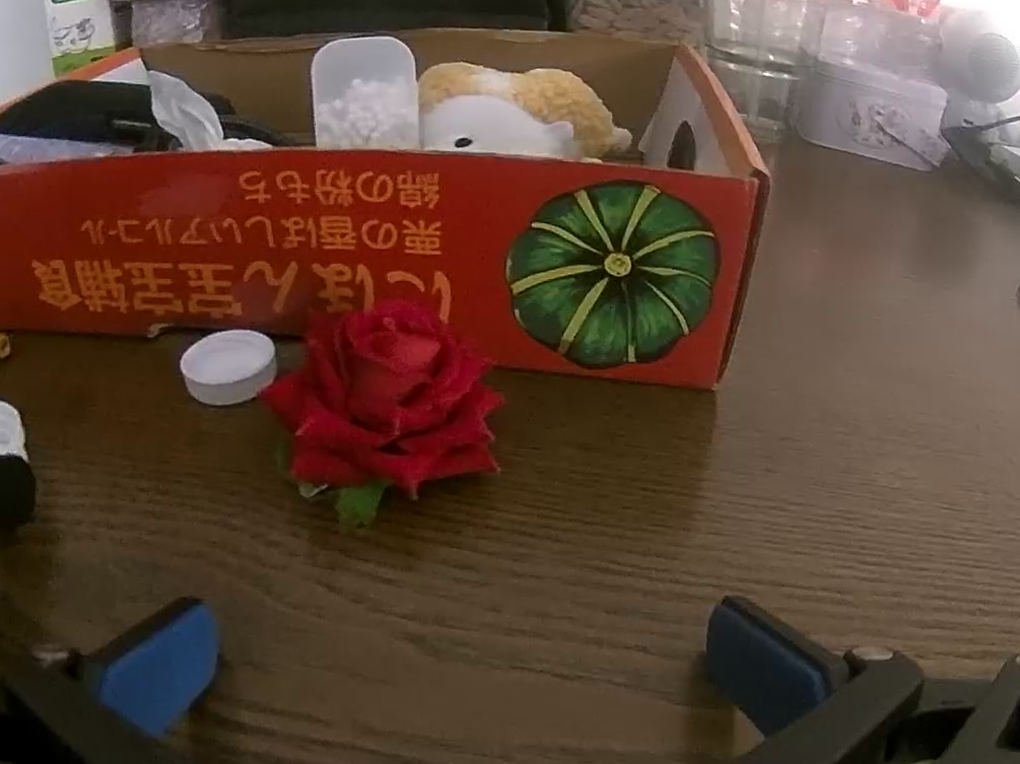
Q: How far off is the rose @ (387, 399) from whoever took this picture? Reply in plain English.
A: In camera coordinates, the rose @ (387, 399) has a depth of 0.181 meters.
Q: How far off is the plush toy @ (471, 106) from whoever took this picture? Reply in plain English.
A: In camera coordinates, the plush toy @ (471, 106) has a depth of 0.304 meters.
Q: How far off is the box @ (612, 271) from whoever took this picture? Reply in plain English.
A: In camera coordinates, the box @ (612, 271) has a depth of 0.206 meters.
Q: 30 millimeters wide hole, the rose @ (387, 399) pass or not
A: nope
